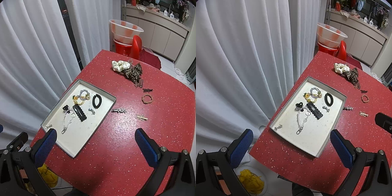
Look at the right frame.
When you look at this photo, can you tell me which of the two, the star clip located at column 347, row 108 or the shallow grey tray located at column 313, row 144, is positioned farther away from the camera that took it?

The star clip.

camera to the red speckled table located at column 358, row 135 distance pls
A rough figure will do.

31 centimeters.

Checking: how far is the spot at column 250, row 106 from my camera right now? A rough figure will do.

50 centimeters.

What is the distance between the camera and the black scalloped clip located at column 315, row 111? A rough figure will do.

37 centimeters.

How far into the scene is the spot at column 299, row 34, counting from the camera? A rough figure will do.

58 centimeters.

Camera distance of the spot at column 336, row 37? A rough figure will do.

89 centimeters.

